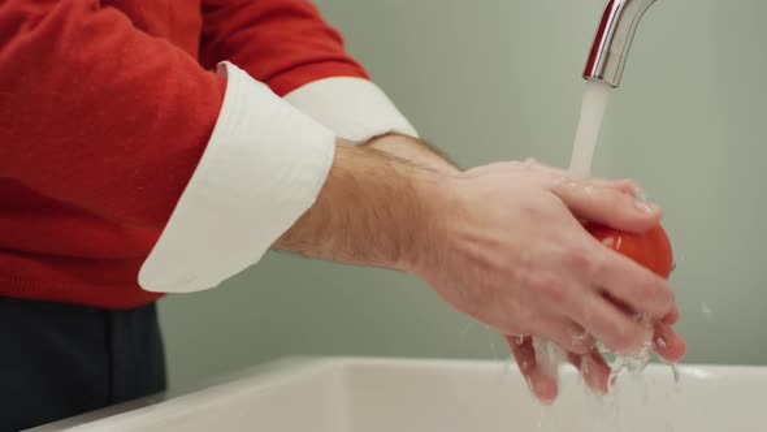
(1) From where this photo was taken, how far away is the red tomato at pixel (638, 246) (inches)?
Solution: about 30 in
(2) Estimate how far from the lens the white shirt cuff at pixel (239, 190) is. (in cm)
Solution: about 72 cm
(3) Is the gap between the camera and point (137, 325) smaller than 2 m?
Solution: yep
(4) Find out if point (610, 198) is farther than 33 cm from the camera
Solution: yep
